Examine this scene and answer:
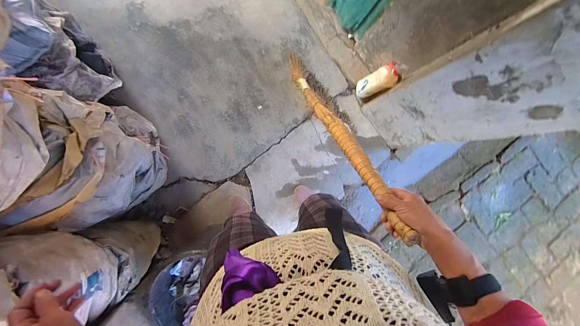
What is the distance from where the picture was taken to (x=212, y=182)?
1.210 m

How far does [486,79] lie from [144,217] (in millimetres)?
1324

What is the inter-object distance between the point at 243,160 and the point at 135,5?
2.720 feet

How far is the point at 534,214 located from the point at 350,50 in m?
1.338

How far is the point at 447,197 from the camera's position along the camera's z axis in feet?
4.462

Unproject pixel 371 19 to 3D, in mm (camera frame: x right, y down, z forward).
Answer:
(338, -593, 1097)

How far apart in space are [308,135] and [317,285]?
1.041 meters

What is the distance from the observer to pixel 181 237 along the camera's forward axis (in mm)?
1196

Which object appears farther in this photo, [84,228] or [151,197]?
[151,197]

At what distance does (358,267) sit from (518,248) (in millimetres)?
1604

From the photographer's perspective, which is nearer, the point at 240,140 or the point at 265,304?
the point at 265,304

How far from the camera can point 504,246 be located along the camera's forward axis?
55.23 inches

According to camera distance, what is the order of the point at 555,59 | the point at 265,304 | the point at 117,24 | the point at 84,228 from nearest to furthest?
the point at 265,304 → the point at 555,59 → the point at 84,228 → the point at 117,24

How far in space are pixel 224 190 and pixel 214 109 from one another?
369 millimetres

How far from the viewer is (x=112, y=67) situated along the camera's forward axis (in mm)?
1120

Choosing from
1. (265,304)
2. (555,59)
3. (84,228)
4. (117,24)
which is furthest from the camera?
(117,24)

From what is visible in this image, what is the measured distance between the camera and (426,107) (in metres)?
0.906

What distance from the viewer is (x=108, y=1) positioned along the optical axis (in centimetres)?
114.5

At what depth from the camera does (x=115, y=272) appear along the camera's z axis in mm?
827

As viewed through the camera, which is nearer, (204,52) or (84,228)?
(84,228)

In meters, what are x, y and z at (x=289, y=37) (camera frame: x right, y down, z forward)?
(-0.004, -0.588, 1.240)

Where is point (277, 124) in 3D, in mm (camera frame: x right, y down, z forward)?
(-58, -182, 1238)

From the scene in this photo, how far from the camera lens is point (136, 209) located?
1.160m
